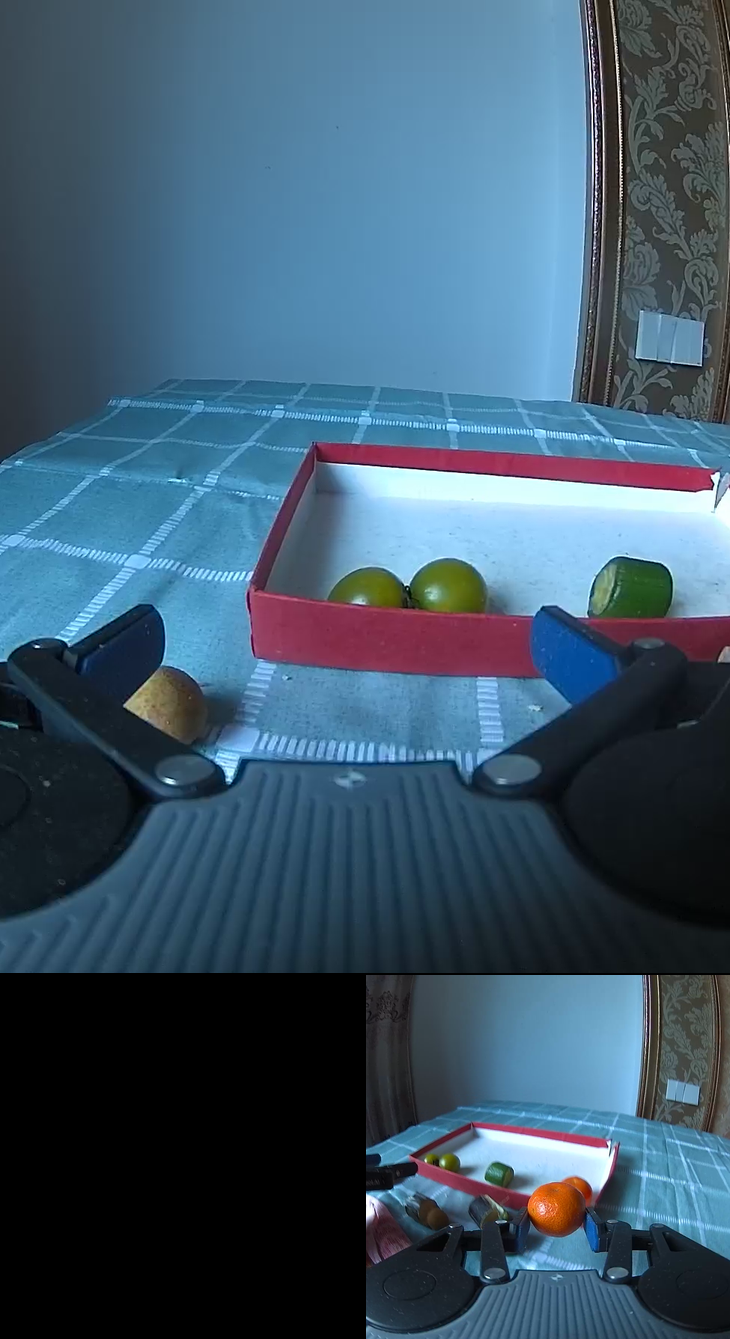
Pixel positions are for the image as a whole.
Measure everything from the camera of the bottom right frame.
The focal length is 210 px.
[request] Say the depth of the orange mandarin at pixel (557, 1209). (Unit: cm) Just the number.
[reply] 11.8
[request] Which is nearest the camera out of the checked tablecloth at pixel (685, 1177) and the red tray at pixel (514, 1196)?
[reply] red tray
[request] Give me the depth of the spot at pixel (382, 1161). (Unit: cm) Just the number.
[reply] 36.2
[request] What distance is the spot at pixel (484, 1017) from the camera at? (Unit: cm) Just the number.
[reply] 83.3
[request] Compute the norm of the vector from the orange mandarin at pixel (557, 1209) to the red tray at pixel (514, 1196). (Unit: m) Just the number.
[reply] 0.126
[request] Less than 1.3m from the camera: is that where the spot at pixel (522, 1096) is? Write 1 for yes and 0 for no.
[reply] 1
